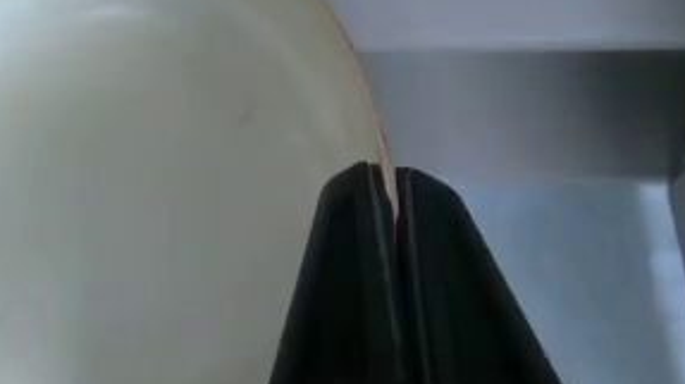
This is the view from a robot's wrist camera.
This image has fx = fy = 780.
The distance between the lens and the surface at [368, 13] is 48.5 cm.
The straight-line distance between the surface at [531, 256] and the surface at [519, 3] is 39.3 cm.
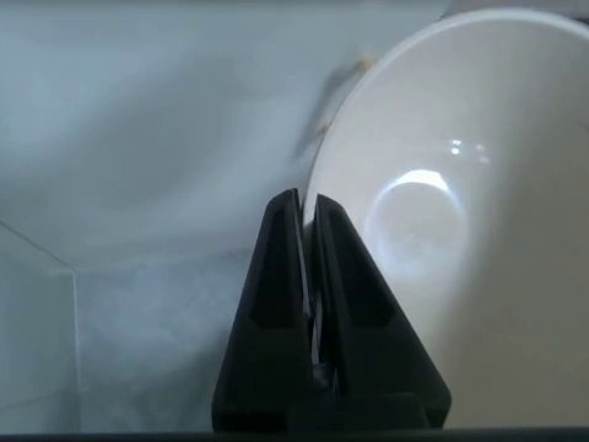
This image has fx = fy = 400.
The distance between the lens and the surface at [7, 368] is 49.4 cm.
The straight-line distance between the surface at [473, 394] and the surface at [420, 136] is 11.4 cm.
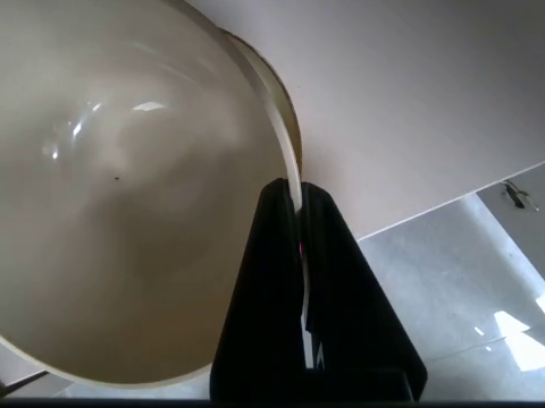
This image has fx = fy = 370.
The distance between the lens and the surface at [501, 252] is 55.0 cm.
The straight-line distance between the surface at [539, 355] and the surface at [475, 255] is 16.5 cm.
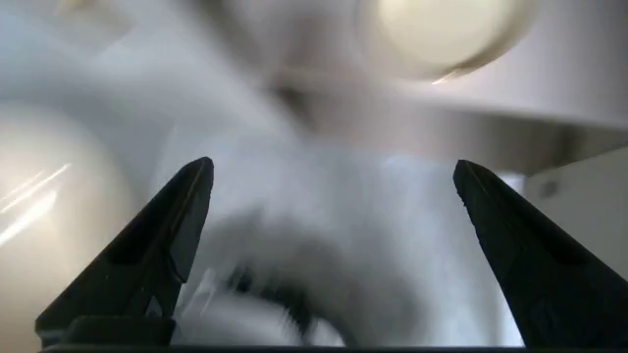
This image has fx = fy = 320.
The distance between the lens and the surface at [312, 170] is 77.9 cm.
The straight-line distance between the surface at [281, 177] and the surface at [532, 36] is 57.2 cm.
